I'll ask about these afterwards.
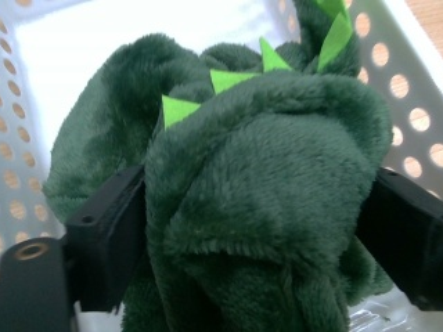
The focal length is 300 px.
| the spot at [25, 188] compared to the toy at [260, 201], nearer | The toy at [260, 201]. |
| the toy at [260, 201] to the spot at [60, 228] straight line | 13.0 centimetres. |
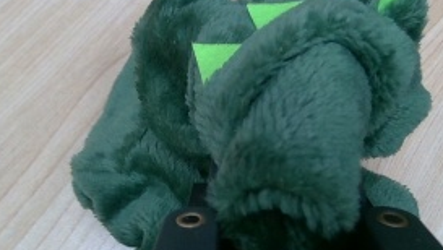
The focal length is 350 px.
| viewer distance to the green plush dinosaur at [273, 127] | 7.1 centimetres. |
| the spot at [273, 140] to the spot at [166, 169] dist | 5.4 centimetres. |
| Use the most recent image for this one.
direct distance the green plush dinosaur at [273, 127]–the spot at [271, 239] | 2.3 centimetres. |
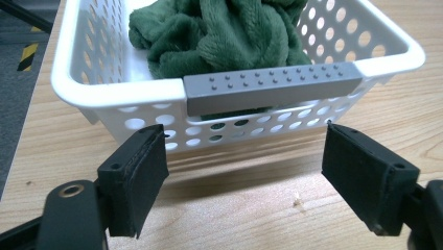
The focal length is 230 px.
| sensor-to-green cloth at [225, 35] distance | 12.0 centimetres. |
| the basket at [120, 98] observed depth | 8.4 centimetres. |
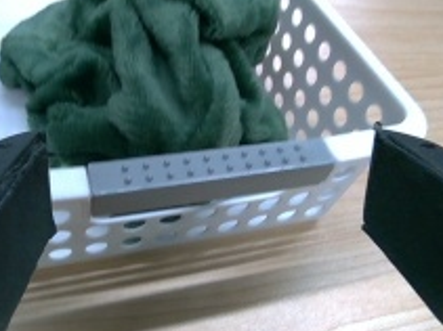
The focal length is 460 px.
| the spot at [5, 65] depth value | 22.1 centimetres. |
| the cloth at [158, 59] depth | 17.4 centimetres. |
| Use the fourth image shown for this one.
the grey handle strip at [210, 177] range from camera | 14.1 centimetres. |
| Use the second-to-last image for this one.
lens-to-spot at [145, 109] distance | 8.2 centimetres. |
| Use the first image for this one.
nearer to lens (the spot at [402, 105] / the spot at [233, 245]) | The spot at [233, 245]. |
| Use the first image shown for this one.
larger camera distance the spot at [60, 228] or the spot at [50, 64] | The spot at [50, 64]. |
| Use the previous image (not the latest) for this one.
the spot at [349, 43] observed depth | 15.6 centimetres. |
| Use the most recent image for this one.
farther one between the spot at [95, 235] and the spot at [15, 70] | The spot at [15, 70]. |
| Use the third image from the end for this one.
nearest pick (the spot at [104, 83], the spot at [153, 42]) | The spot at [153, 42]. |
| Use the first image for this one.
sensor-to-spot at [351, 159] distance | 7.6 centimetres. |
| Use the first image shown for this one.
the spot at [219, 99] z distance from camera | 7.1 centimetres. |
